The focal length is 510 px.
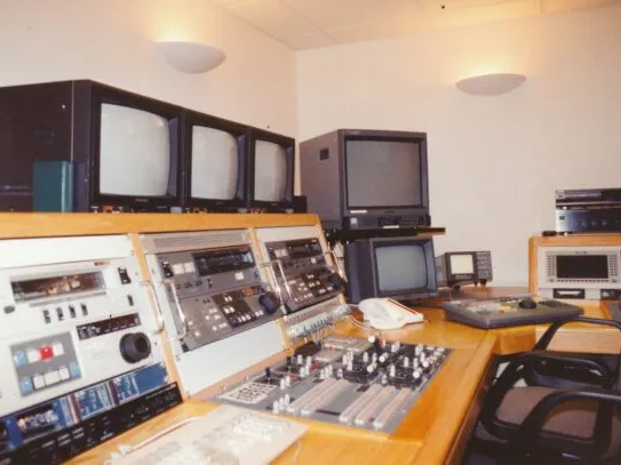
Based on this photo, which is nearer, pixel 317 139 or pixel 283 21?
pixel 317 139

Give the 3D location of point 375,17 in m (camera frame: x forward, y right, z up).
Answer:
(3.13, 0.40, 1.33)

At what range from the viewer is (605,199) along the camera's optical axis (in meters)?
2.52

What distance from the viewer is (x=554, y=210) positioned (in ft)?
10.1

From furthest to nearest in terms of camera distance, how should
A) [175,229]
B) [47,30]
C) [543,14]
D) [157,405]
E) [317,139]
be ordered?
[543,14] > [317,139] > [47,30] > [175,229] > [157,405]

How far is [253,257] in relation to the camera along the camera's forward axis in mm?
1604

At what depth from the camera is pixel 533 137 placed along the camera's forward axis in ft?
10.2

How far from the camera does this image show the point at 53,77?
2.11 metres

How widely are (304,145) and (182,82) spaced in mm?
752

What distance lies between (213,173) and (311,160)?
2.92 ft

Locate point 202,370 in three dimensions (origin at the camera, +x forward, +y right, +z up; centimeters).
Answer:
(125, -26, -34)

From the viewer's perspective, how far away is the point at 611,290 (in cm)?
243

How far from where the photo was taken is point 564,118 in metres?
3.05

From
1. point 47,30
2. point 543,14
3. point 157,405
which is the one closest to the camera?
point 157,405

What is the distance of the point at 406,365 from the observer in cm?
139

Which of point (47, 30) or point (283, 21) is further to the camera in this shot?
point (283, 21)

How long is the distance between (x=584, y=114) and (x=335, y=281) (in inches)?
80.7

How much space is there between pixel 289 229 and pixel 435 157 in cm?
181

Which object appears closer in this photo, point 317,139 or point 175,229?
point 175,229

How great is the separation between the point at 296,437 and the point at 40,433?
437 mm

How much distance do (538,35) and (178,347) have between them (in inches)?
116

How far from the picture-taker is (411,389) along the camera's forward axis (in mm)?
1217

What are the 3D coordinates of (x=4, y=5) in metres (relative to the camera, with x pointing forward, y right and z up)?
(1.95, -1.17, 0.87)
